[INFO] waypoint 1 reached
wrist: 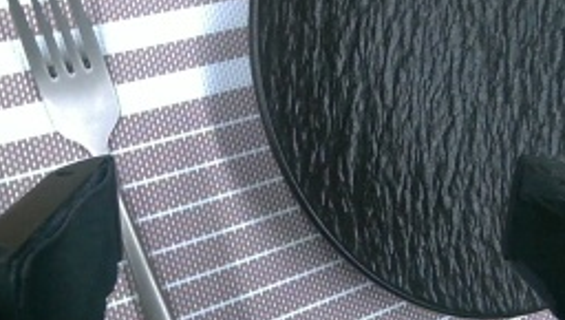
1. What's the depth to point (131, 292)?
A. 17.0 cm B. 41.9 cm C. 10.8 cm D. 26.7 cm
A
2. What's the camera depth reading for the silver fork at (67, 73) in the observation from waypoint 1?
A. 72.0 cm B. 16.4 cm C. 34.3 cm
B
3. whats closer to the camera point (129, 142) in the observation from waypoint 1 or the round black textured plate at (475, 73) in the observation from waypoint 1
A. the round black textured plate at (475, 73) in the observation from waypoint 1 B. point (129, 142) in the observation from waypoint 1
B
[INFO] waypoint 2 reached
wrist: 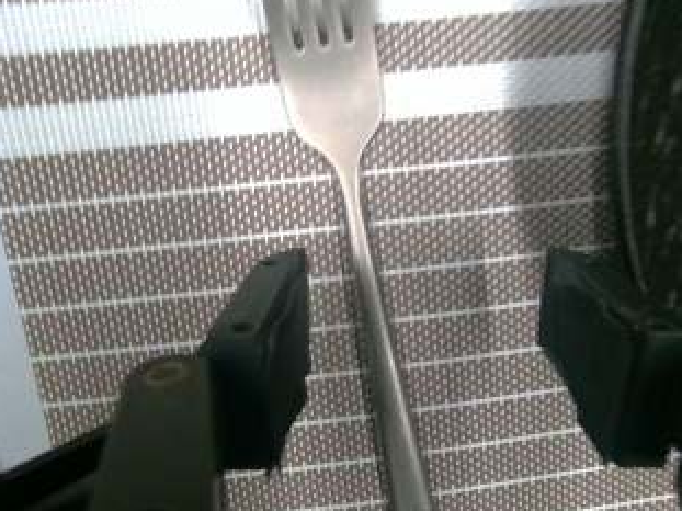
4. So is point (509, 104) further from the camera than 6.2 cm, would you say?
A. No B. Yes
B
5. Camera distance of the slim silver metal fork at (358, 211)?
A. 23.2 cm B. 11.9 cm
B
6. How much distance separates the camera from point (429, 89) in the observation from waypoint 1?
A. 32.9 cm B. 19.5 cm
B
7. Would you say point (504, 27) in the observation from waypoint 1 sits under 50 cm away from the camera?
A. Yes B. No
A
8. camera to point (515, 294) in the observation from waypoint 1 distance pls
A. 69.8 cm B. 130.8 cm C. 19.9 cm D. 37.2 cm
C
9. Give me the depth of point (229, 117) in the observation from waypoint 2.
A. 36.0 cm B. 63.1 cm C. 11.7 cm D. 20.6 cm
C
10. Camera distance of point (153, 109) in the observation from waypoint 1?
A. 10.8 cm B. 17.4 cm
B
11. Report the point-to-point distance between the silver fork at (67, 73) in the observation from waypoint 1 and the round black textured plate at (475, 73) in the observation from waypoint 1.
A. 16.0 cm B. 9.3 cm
A
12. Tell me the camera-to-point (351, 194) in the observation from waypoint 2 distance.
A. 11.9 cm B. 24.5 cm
A
